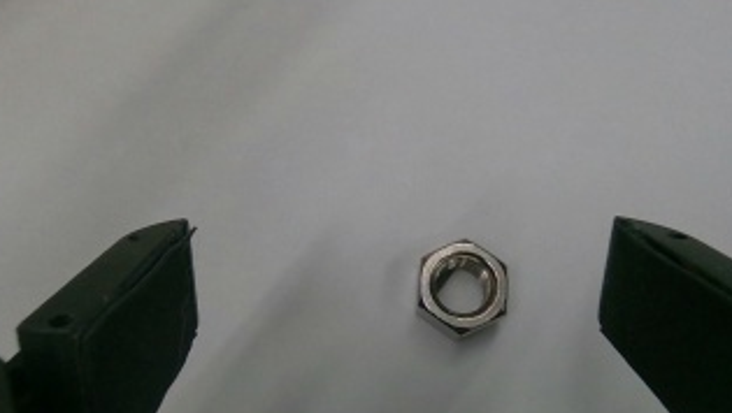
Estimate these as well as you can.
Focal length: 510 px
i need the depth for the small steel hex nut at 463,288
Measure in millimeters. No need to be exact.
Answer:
131 mm.
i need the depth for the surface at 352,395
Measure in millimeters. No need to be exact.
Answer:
123 mm.
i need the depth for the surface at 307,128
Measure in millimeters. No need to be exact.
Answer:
149 mm.
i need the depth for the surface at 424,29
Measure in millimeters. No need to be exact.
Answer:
160 mm.
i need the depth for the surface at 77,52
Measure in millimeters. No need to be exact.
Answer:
163 mm.
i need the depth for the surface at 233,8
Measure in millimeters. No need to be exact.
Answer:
166 mm.
